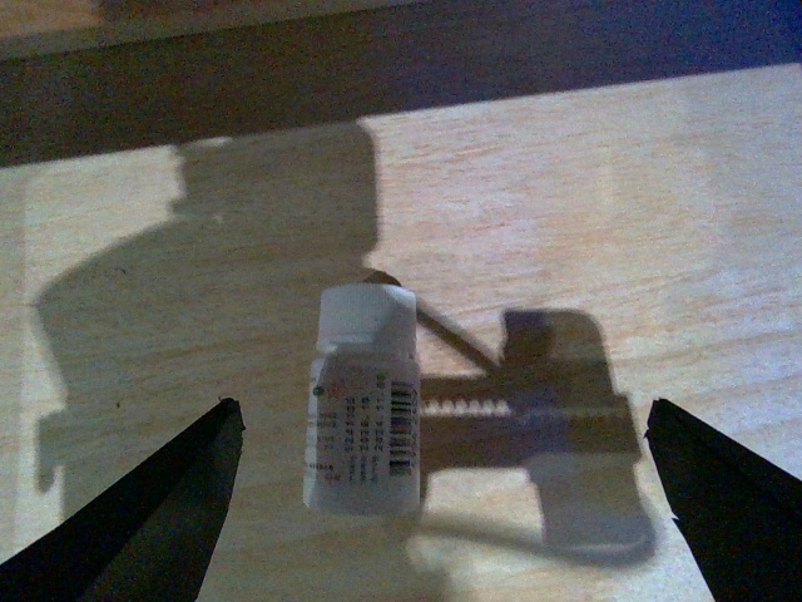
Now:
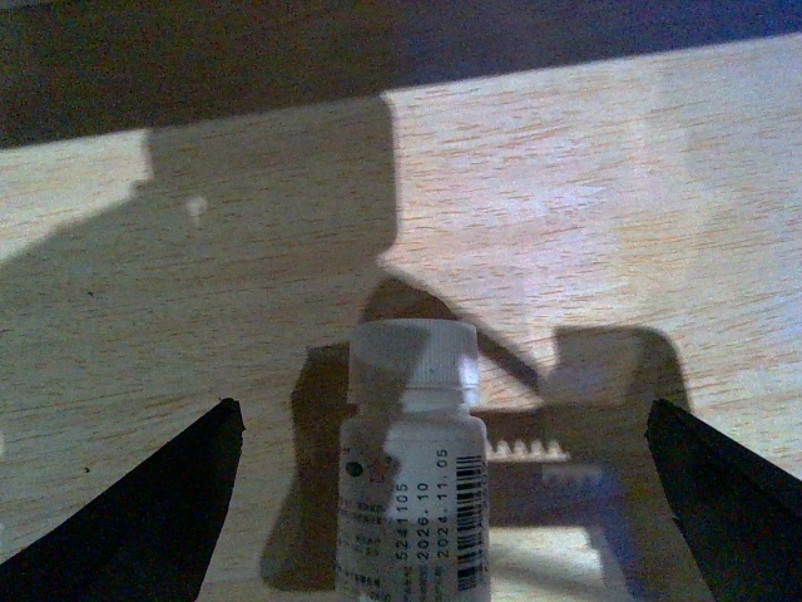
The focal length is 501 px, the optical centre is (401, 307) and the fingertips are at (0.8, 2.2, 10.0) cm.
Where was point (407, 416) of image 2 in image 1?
[357, 353]
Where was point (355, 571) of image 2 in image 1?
[316, 462]
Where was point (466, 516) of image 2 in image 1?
[398, 424]
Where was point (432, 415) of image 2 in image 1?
[376, 352]
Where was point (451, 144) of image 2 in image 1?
[408, 160]
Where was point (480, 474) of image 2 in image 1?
[410, 397]
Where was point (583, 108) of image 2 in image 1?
[514, 132]
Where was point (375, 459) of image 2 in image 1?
[333, 382]
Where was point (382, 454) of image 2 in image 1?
[338, 379]
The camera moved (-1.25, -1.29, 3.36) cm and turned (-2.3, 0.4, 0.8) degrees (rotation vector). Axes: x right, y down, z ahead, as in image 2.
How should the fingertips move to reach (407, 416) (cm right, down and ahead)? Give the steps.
Match in image 1: (357, 353)
Lens distortion: small
With the camera's turn undone = (357, 353) rotated by (2.3, -0.4, -0.8) degrees = (354, 333)
Parallax in y = 333 − 416 = -83 px
Pixels from centre = 333 − 307 = 26 px
Depth = (focal length × move down − pixels from centre × move ahead) ÷ parallax = (501 × (-1.29) − 26 × 3.36) ÷ (-83) = (-646.29 − 87.36) ÷ (-83) = -733.65 ÷ (-83) = 8.8 cm
Right of the camera = (x − centre x) × depth ÷ focal length = (407 − 401) × 8.8 ÷ 501 = 0.1 cm
Down from the camera = (y − centre y) × depth ÷ focal length = (416 − 307) × 8.8 ÷ 501 = 1.9 cm
Offset = (right, down, depth) − fingertips = (0.1, 1.9, 8.8) − (0.8, 2.2, 10.0) = (-0.7, -0.3, -1.2) cm
Between the fingers? yes
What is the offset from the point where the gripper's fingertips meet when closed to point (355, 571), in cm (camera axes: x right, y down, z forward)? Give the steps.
Match in image 1: (316, 462)
Lens distortion: small
With the camera's turn undone = (316, 462) rotated by (2.3, -0.4, -0.8) degrees = (315, 442)
Parallax in y = 442 − 571 = -129 px
Pixels from centre = 442 − 307 = 135 px
Depth = (focal length × move down − pixels from centre × move ahead) ÷ parallax = (501 × (-1.29) − 135 × 3.36) ÷ (-129) = (-646.29 − 453.6) ÷ (-129) = -1099.89 ÷ (-129) = 8.5 cm
Right of the camera = (x − centre x) × depth ÷ focal length = (355 − 401) × 8.5 ÷ 501 = -0.8 cm
Down from the camera = (y − centre y) × depth ÷ focal length = (571 − 307) × 8.5 ÷ 501 = 4.5 cm
Offset = (right, down, depth) − fingertips = (-0.8, 4.5, 8.5) − (0.8, 2.2, 10.0) = (-1.6, 2.3, -1.5) cm
Between the fingers? maybe
